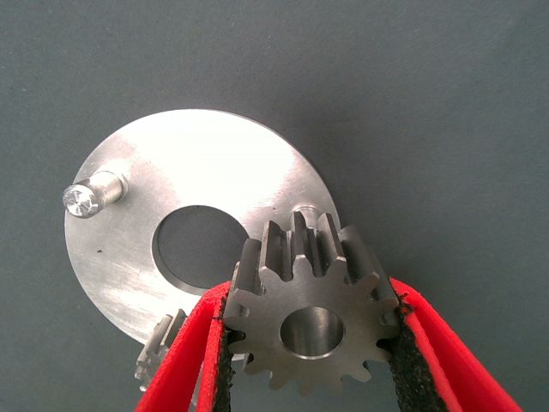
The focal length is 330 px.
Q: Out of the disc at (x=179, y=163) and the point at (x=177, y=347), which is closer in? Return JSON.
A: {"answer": "point at (x=177, y=347)"}
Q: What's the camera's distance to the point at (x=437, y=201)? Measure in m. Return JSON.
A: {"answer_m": 0.151}
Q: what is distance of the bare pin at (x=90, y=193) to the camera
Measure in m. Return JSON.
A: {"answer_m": 0.123}
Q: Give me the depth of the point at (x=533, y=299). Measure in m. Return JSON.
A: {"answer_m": 0.167}
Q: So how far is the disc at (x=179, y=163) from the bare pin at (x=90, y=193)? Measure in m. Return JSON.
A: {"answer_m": 0.037}
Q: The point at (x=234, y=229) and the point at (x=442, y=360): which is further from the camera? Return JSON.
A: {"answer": "point at (x=234, y=229)"}
